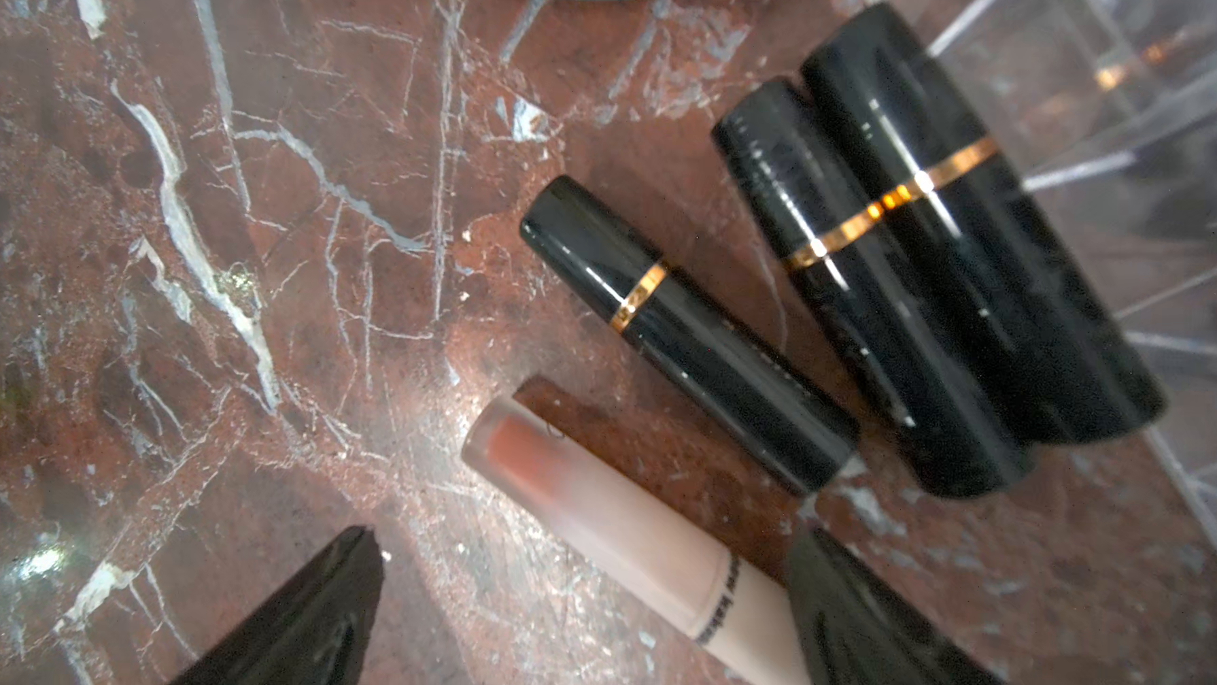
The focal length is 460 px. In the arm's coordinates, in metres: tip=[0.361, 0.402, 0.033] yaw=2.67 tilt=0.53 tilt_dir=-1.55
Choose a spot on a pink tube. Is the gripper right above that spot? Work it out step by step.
Pink tube: at (614, 524)
Where the gripper would land: (589, 533)
Offset right in the picture ≈ 0.004 m
Offset up in the picture ≈ 0.002 m
Picture right, in the arm's axes = (cos(yaw), sin(yaw)) = (cos(2.67), sin(2.67)) = (-0.891, 0.454)
Picture up, in the arm's axes = (-sin(yaw), cos(yaw)) = (-0.454, -0.891)
Move = offset right × picture right + offset up × picture up = 0.004 × (-0.891, 0.454) + 0.002 × (-0.454, -0.891) = (-0.004, 0.000) m
Target = tip + move = (0.361, 0.402) + (-0.004, 0.000) = (0.357, 0.402) m
Length of the move = √((-0.004)² + 0.000²) = 0.004 m
Lined up (within 0.02 m)? 0.004 < 0.02, so yes
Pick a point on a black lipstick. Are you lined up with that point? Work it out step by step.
Black lipstick: at (687, 333)
Where the gripper would land: (589, 533)
Offset right in the picture ≈ 0.021 m
Offset up in the picture ≈ 0.041 m
Picture right, in the arm's axes = (cos(yaw), sin(yaw)) = (cos(2.67), sin(2.67)) = (-0.891, 0.454)
Picture up, in the arm's axes = (-sin(yaw), cos(yaw)) = (-0.454, -0.891)
Move = offset right × picture right + offset up × picture up = 0.021 × (-0.891, 0.454) + 0.041 × (-0.454, -0.891) = (-0.037, -0.027) m
Target = tip + move = (0.361, 0.402) + (-0.037, -0.027) = (0.324, 0.375) m
Length of the move = √((-0.037)² + (-0.027)²) = 0.046 m
Lined up (within 0.02 m)? 0.046 ≥ 0.02, so no
